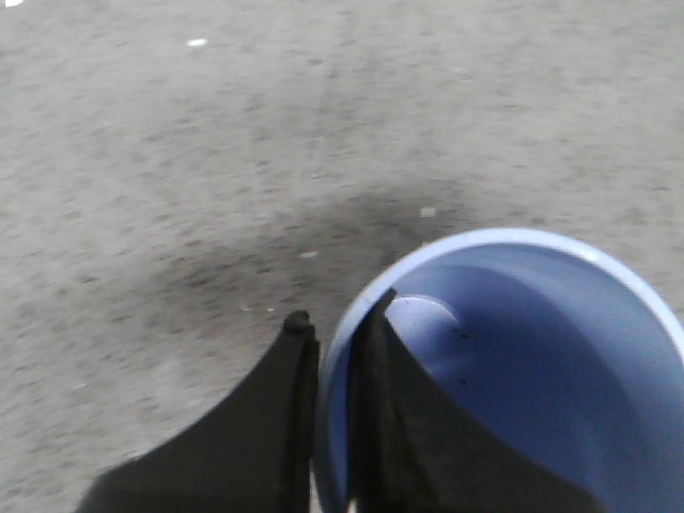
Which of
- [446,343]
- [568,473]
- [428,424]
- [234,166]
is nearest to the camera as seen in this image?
[428,424]

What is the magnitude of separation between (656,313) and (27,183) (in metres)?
0.218

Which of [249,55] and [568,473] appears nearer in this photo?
[568,473]

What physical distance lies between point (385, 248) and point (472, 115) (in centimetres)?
6.9

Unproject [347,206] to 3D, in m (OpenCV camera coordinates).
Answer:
(0.002, -0.011, 0.216)

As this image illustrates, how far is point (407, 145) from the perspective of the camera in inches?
8.72

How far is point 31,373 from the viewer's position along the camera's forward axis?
0.200m

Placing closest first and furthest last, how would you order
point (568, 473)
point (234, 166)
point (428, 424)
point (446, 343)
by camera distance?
point (428, 424) → point (568, 473) → point (446, 343) → point (234, 166)

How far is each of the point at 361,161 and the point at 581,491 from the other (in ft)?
0.556

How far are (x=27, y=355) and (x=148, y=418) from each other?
2.04 inches

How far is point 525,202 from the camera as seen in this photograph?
0.222 metres

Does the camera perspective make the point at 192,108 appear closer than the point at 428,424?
No

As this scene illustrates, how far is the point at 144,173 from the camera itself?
0.698ft

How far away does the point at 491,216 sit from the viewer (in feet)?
0.721

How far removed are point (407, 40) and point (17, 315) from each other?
19.3 cm

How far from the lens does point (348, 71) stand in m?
0.224

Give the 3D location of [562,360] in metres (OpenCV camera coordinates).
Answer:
(0.060, 0.035, 0.143)

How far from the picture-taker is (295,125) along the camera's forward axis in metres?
0.219

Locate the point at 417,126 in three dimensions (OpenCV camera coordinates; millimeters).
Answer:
(32, -45, 223)

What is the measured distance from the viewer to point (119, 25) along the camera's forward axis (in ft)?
0.721

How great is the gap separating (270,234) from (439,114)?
3.46 inches

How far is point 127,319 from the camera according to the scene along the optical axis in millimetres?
205

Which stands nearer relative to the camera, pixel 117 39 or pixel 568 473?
pixel 568 473
